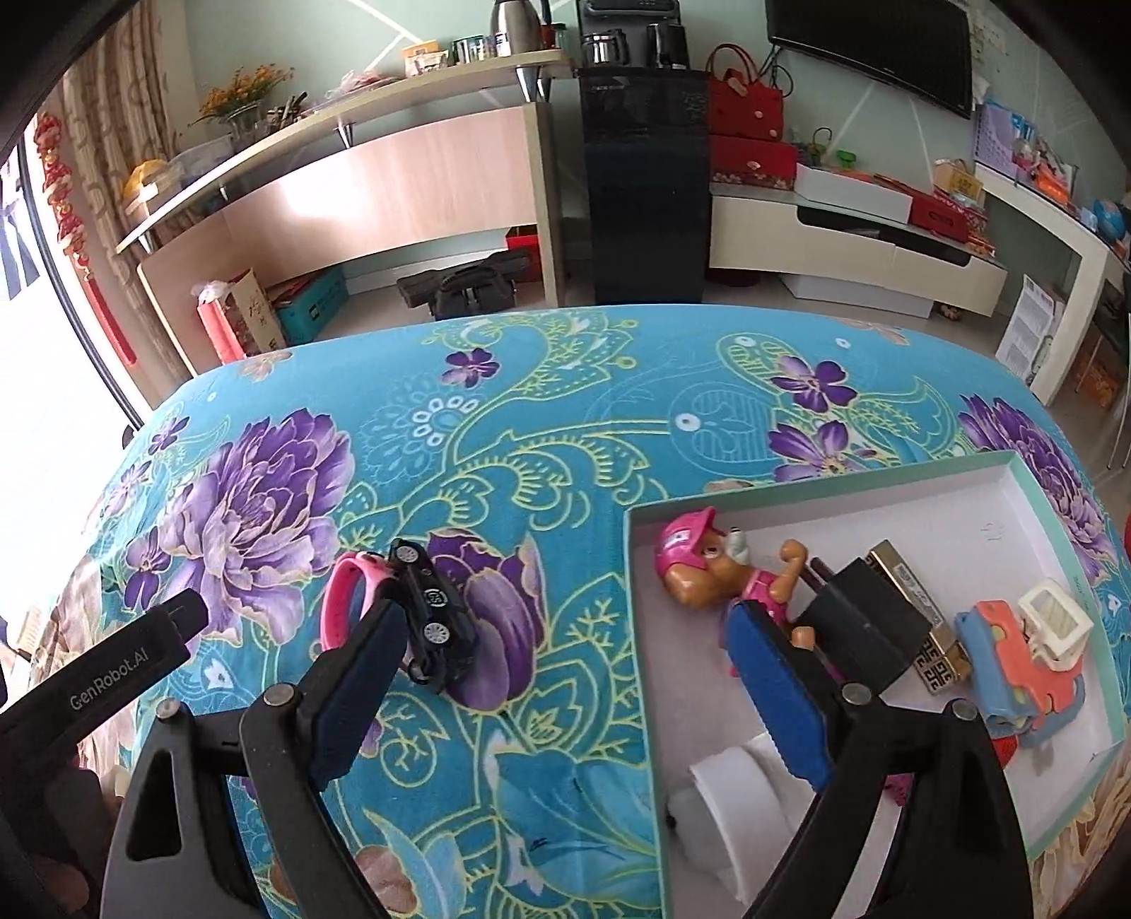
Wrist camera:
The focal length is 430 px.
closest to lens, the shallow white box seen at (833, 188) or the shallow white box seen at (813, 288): shallow white box seen at (833, 188)
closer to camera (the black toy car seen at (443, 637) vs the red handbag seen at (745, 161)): black toy car
